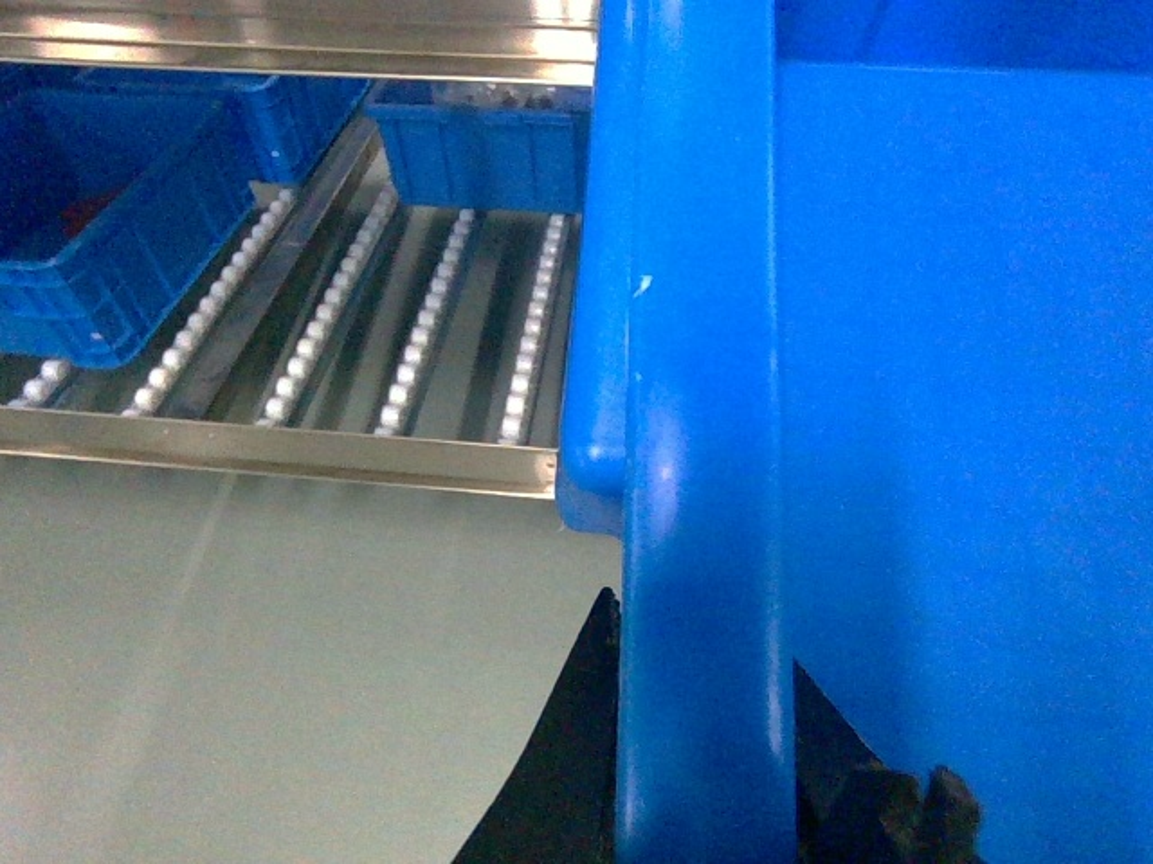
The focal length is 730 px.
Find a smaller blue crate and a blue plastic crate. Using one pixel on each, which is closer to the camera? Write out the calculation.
Smaller blue crate: pixel (454, 153), depth ~ 115.5 cm
Blue plastic crate: pixel (85, 297), depth ~ 88.8 cm
Comparison: 88.8 < 115.5
Closer: blue plastic crate
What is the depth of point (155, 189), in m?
1.00
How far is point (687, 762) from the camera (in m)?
0.07
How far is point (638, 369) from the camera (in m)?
0.07
